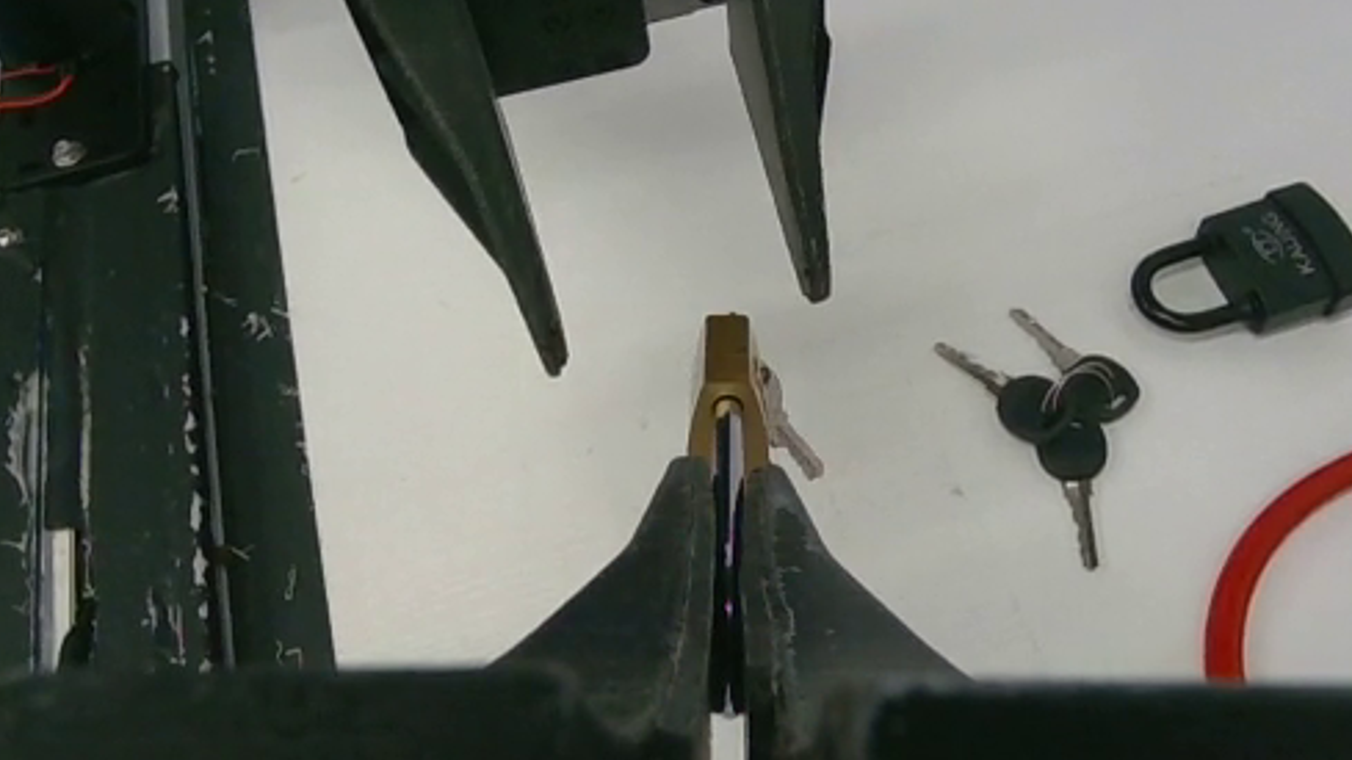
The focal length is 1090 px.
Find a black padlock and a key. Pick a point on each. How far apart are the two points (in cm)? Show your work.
Black padlock: at (1287, 261), depth ~ 43.1 cm
Key: at (1076, 454), depth ~ 41.1 cm
Gap in the image plane ~ 11.8 cm
Depth gap = 43.1 - 41.1 = 2.0 cm
Total distance = sqrt(gap in the image plane**2 + depth gap**2) = sqrt(11.8**2 + 2.0**2) = 12.0 cm
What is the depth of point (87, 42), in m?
0.54
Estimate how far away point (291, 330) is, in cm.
47.1
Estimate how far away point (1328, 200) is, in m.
0.48
